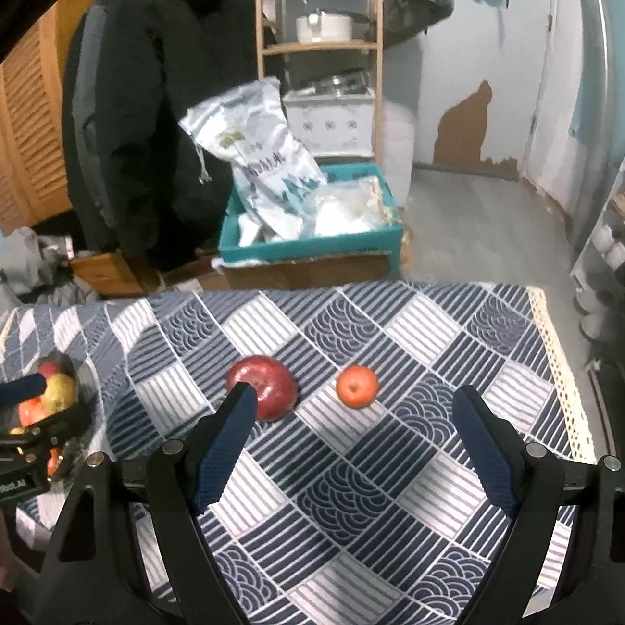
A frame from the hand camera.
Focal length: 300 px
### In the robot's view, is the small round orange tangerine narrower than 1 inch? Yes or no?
no

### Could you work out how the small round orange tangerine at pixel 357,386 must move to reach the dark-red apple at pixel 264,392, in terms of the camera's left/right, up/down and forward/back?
left by 3.5 inches, down by 0.1 inches, back by 1.0 inches

